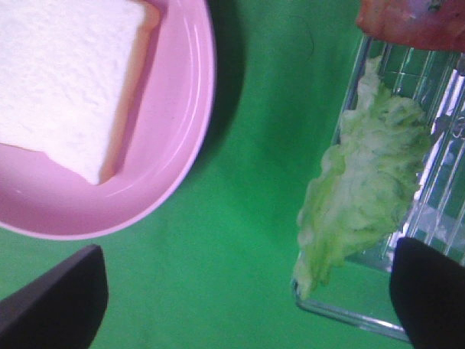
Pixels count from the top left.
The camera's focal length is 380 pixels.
[request] In a straight line, how far is the lettuce from the fingertips? Measure in millimetres.
[reply] 123
[request] In a straight line, how far is the plate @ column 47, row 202 from the fingertips? Measure in millimetres.
[reply] 181
[request] In a straight line, how far is the bread slice from the fingertips? Measure in millimetres.
[reply] 157
